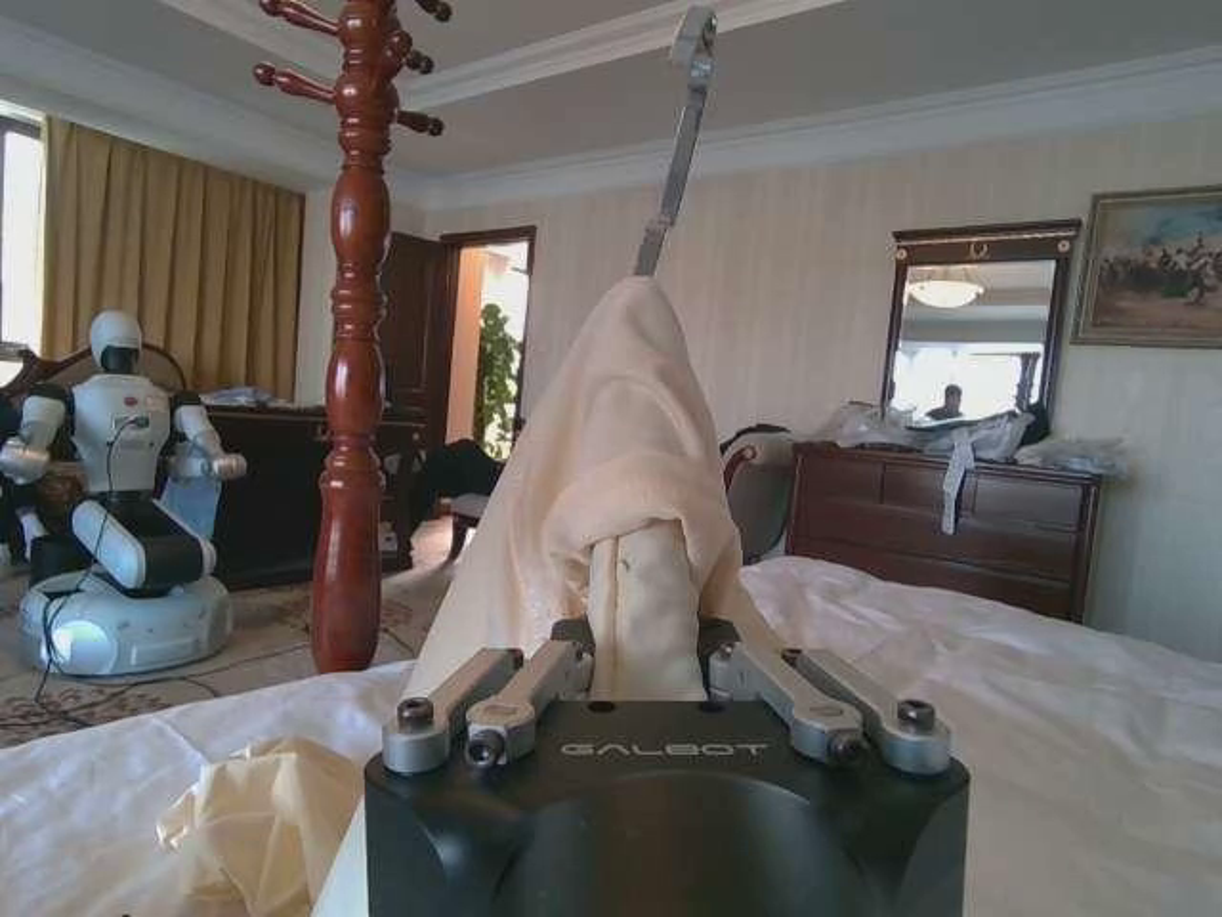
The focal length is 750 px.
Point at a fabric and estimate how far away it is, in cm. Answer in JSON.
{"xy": [180, 243], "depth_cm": 479.0}
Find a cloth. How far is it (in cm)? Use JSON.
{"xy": [256, 830], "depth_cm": 48.4}
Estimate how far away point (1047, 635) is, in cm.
134.1
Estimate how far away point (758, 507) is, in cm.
351.4
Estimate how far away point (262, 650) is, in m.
2.556
